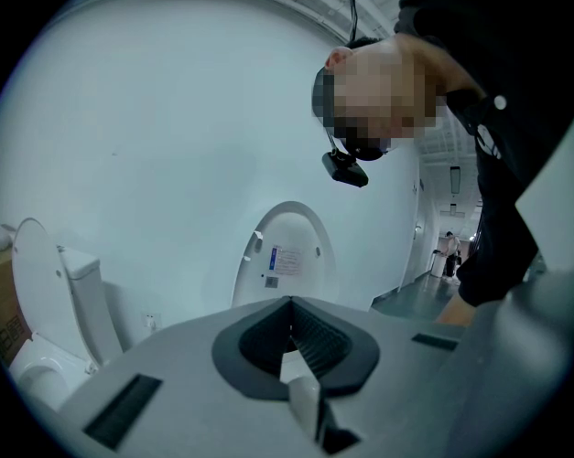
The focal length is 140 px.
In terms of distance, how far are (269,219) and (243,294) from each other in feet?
0.872

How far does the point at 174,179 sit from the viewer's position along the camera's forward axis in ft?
1.163

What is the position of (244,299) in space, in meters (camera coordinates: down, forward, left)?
(0.232, 0.414, 0.138)

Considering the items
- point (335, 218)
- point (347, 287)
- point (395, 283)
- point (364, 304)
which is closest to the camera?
point (335, 218)

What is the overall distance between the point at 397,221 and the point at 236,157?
4.887ft

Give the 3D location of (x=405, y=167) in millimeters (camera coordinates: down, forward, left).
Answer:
(-712, 1231, -1370)

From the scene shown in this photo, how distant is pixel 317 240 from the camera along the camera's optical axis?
1.822ft

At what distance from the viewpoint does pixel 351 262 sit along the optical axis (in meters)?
0.813

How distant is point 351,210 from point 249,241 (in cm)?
62.2

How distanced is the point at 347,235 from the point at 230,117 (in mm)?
801

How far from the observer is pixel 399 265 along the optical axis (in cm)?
134.9

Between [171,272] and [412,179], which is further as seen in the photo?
[412,179]

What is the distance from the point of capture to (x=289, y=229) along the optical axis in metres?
0.507

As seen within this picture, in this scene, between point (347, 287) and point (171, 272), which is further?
point (347, 287)

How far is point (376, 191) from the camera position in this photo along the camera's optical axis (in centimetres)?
89.5

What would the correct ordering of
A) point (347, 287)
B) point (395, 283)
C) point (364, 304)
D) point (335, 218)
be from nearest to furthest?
point (335, 218) < point (347, 287) < point (364, 304) < point (395, 283)

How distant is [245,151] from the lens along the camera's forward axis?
17.83 inches

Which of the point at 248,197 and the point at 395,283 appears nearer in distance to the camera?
the point at 248,197

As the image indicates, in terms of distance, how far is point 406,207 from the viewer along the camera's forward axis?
1303 millimetres

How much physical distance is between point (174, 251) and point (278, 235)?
14.21 inches

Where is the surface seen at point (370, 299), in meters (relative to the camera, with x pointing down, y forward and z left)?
(0.628, 1.039, -0.739)

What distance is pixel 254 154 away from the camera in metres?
0.468

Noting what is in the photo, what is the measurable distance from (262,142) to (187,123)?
0.283 m
